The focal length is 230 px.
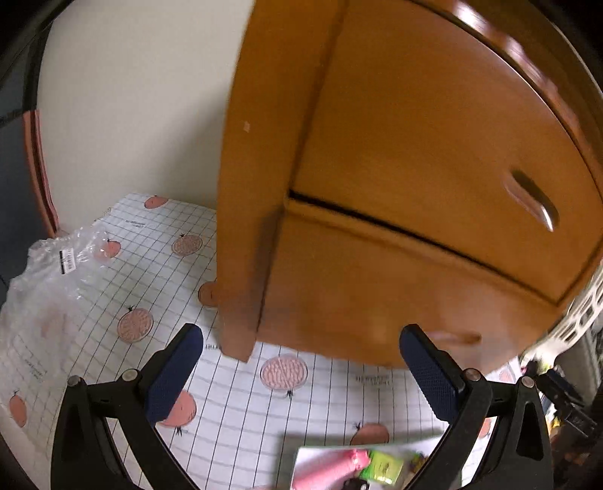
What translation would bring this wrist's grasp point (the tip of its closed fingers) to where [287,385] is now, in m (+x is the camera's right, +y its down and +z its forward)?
(-0.019, 0.163, 0.186)

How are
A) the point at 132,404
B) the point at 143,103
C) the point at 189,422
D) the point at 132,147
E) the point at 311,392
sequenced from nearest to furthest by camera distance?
the point at 132,404 < the point at 189,422 < the point at 311,392 < the point at 143,103 < the point at 132,147

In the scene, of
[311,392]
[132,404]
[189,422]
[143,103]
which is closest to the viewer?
[132,404]

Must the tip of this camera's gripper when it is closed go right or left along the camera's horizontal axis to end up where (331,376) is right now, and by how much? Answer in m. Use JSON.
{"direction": "right", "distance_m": 0.051}

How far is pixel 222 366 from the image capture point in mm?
312

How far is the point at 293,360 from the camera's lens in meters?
0.350

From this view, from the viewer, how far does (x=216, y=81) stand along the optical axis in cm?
40.0

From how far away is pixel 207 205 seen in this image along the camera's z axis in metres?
0.630

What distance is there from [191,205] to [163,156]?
0.574ft

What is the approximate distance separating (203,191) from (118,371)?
51.0 cm

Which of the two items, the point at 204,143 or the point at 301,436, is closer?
the point at 301,436

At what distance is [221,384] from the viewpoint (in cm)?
29.2

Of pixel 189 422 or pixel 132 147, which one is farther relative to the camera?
pixel 132 147

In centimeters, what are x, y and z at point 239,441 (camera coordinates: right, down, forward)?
(-8.4, 25.3, 23.3)

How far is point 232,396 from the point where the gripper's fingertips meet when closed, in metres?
0.248

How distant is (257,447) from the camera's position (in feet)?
0.766

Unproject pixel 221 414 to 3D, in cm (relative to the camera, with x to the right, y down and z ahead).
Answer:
(-11.1, 22.3, 25.7)

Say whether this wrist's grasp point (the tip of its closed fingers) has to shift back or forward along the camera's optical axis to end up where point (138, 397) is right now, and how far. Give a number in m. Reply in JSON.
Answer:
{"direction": "back", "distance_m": 0.078}

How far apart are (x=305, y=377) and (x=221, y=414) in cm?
14.6

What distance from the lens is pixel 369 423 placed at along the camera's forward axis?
28.6 centimetres

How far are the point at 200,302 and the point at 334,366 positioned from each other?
0.261 metres

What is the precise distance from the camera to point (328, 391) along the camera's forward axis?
12.66 inches

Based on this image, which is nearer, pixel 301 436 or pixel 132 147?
pixel 301 436

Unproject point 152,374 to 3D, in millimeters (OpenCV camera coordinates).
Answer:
(-54, 43, 64)

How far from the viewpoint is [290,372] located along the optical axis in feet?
1.094

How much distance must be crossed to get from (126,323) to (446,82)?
50.1 centimetres

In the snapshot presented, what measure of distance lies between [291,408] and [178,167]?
63.8cm
